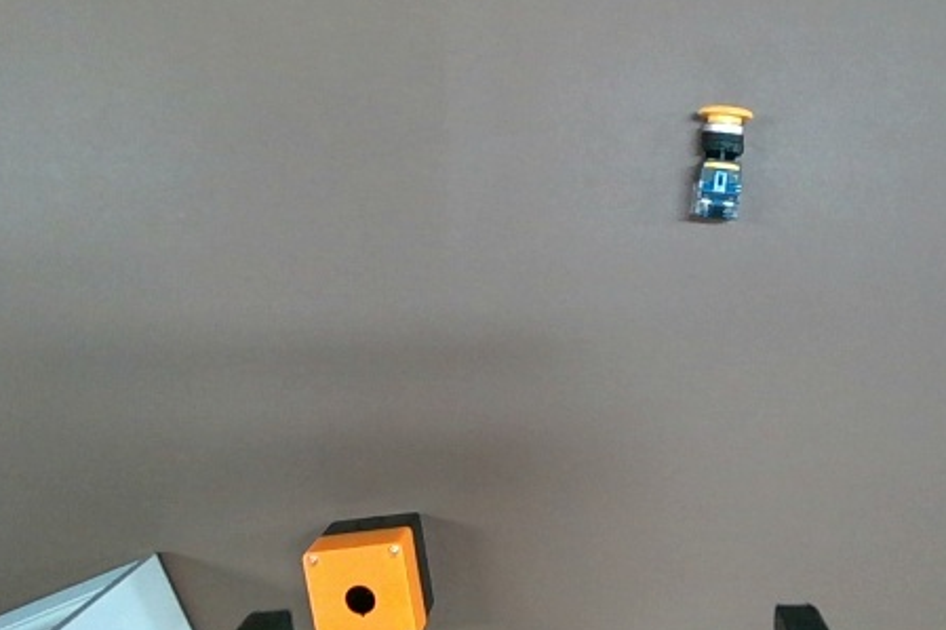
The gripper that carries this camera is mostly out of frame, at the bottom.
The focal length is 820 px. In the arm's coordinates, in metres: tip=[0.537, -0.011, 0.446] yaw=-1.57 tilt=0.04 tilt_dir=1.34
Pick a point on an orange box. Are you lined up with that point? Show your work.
Orange box: at (365, 569)
Spot straight below the gripper: (589, 340)
Error right in the image ≈ -0.158 m
Error up in the image ≈ -0.154 m
Image right, in the arm's axes = (cos(yaw), sin(yaw)) = (cos(-1.57), sin(-1.57)) = (0.001, -1.000)
Image up, in the arm's axes = (-sin(yaw), cos(yaw)) = (1.000, 0.001)
Move = error right × image right + error up × image up = -0.158 × (0.001, -1.000) + (-0.154) × (1.000, 0.001) = (-0.154, 0.158) m
Target = tip + move = (0.537, -0.011) + (-0.154, 0.158) = (0.383, 0.147) m
Distance to move = √((-0.154)² + 0.158²) = 0.221 m
Lined up (within 0.02 m)? 0.221 ≥ 0.02, so no
